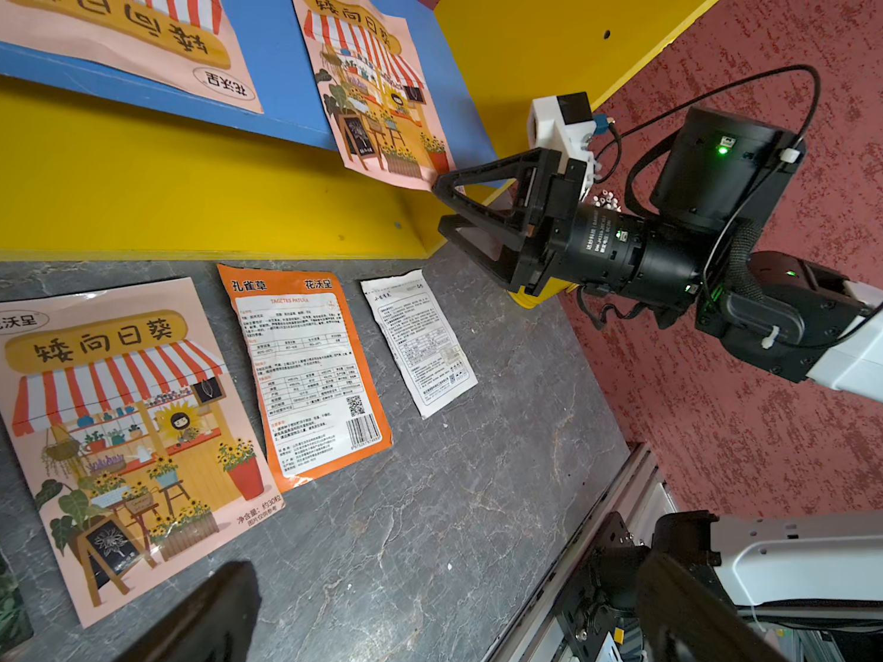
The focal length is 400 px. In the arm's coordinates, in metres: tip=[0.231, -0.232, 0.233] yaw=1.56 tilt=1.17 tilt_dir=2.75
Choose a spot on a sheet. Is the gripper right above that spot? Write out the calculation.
Sheet: at (149, 478)
Where the gripper would land: (202, 600)
Gap right in the picture ≈ -0.048 m
Gap up in the picture ≈ 0.059 m
Picture right, in the arm's axes = (cos(yaw), sin(yaw)) = (cos(1.56), sin(1.56)) = (0.011, 1.000)
Picture up, in the arm's axes = (-sin(yaw), cos(yaw)) = (-1.000, 0.011)
Move = gap right × picture right + gap up × picture up = -0.048 × (0.011, 1.000) + 0.059 × (-1.000, 0.011) = (-0.060, -0.047) m
Target = tip + move = (0.231, -0.232) + (-0.060, -0.047) = (0.171, -0.279) m
Distance to move = √((-0.060)² + (-0.047)²) = 0.076 m
Lined up (within 0.02 m)? 0.076 ≥ 0.02, so no
